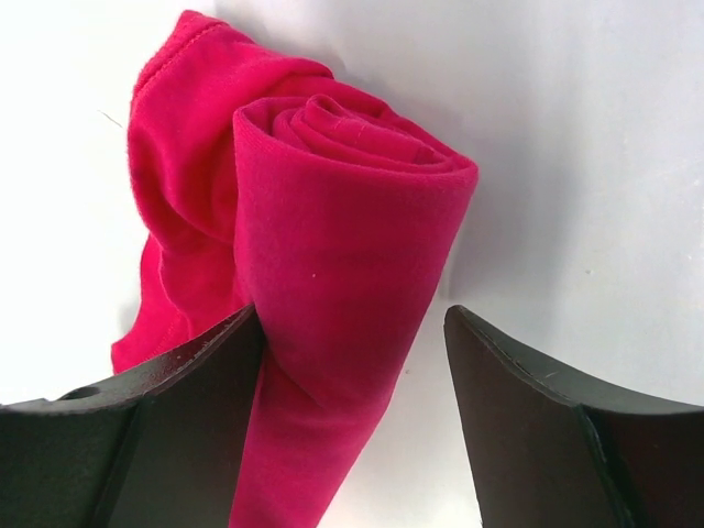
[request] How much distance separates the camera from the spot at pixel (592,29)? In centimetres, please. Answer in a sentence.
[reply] The spot at pixel (592,29) has a depth from the camera of 11.4 cm.
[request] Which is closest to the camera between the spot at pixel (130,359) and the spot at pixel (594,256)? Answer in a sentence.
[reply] Between the spot at pixel (594,256) and the spot at pixel (130,359), the nearer to the camera turns out to be the spot at pixel (594,256).
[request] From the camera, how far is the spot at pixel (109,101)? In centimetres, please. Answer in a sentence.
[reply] The distance between the lens and the spot at pixel (109,101) is 19.1 cm.
